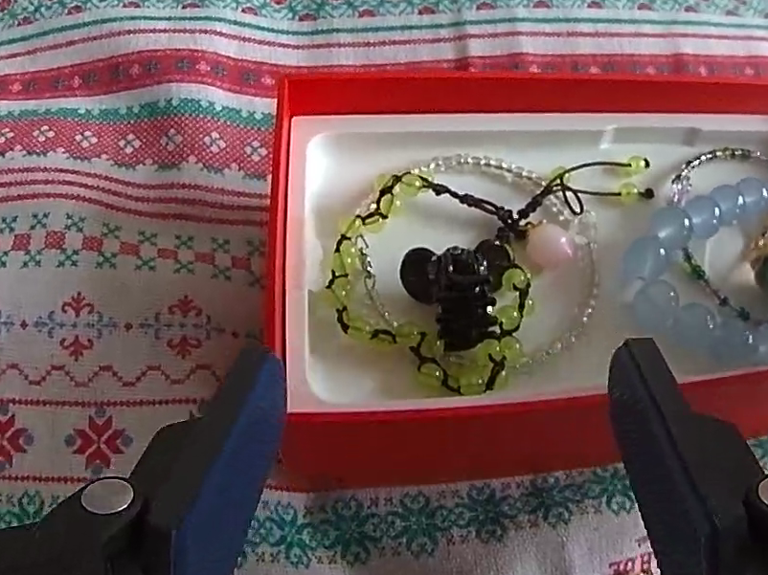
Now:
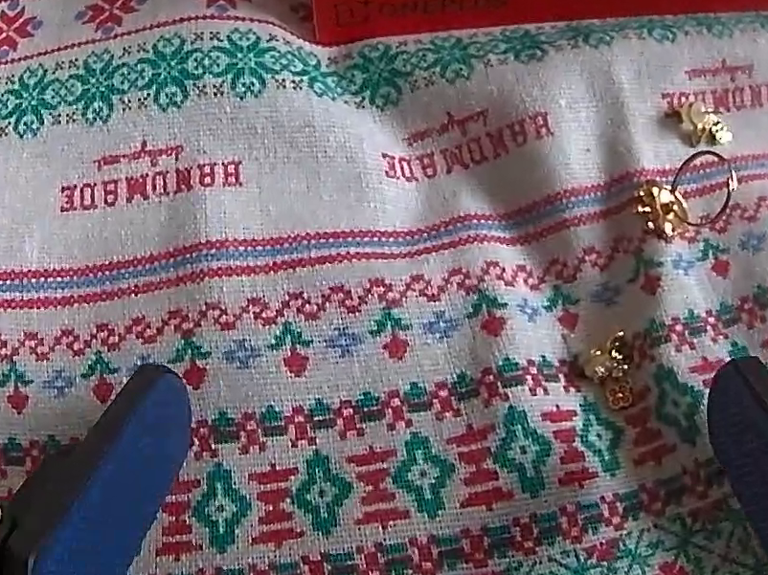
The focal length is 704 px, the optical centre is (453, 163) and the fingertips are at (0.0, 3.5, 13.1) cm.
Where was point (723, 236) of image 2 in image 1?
out of view
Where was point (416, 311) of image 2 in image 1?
out of view
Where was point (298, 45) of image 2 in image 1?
[275, 502]
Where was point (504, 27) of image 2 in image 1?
[471, 482]
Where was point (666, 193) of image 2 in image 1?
out of view
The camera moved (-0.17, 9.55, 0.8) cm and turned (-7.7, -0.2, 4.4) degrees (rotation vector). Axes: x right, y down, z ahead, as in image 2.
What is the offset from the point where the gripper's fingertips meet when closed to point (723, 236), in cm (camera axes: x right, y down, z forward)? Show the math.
Same point in image 1: out of view, so can't triangulate
Depth by eye: about 14.7 cm
Right of the camera: about 6.0 cm
Down from the camera: about 1.6 cm
Offset = (right, down, depth) - fingertips = (6.0, 1.6, 14.7) - (0.0, 3.5, 13.1) = (6.0, -1.9, 1.6) cm
Is that point where the fingertips would close? no
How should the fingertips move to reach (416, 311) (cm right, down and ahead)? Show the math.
Same point in image 1: out of view, so can't triangulate
Depth by eye: about 13.2 cm
Right of the camera = (x - centre x) * depth / focal length = (416 - 453) * 13.2 / 704 = -0.7 cm
Down from the camera = (y - centre y) * depth / focal length = (311 - 163) * 13.2 / 704 = 2.8 cm
Offset = (right, down, depth) - fingertips = (-0.7, 2.8, 13.2) - (0.0, 3.5, 13.1) = (-0.7, -0.7, 0.1) cm
Is that point where the fingertips would close? yes
